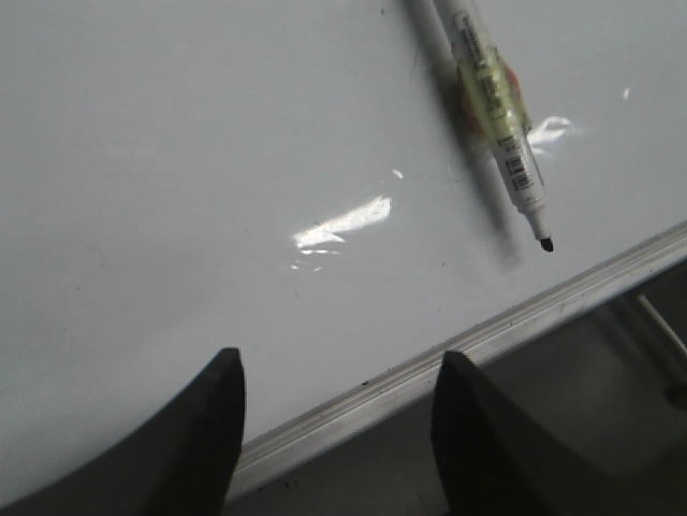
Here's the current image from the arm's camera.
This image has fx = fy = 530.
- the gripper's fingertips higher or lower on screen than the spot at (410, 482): Higher.
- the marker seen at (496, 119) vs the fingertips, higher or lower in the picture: Higher.
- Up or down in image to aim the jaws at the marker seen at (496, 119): Up.
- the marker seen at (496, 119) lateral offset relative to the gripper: 64 millimetres right.
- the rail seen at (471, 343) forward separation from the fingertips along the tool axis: 120 millimetres.
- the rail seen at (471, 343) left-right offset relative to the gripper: 63 millimetres right.
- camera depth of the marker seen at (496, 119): 217 millimetres.
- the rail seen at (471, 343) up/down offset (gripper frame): 64 millimetres down.
